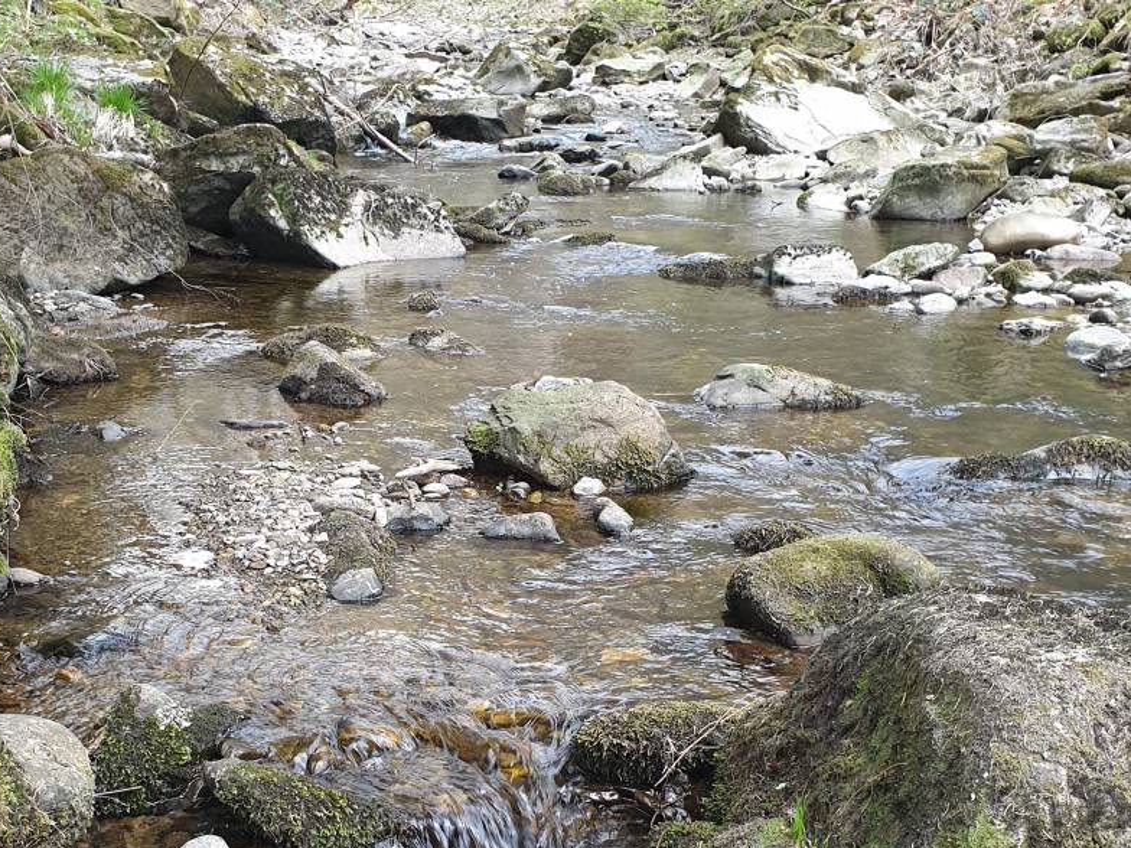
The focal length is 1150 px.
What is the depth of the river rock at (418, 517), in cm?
580.5
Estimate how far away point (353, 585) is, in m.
4.961
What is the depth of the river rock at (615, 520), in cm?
588.3
